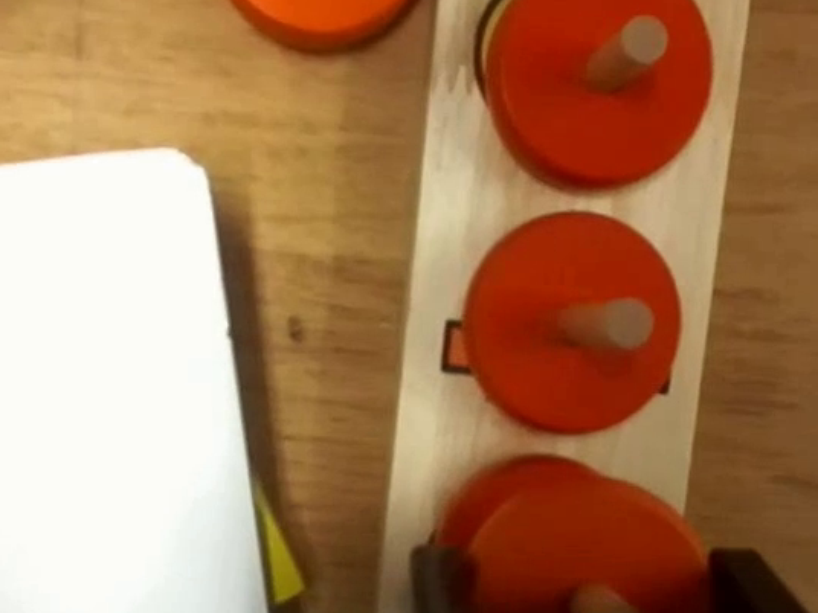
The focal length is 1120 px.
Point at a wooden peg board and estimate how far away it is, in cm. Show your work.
Position in the image: (481, 198)
Edge pixels: (412, 263), (712, 291)
Span in pixels = sqrt((712 - 412)^2 + (291 - 263)^2) = 301 px
Actual span ≈ 5.3 cm
Distance = focal length * actual span / span in pixels = 1120 * 5.3 / 301 = 19.7 cm
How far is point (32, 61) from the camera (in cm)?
19.1
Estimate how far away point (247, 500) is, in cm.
18.2
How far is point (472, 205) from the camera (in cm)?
19.1
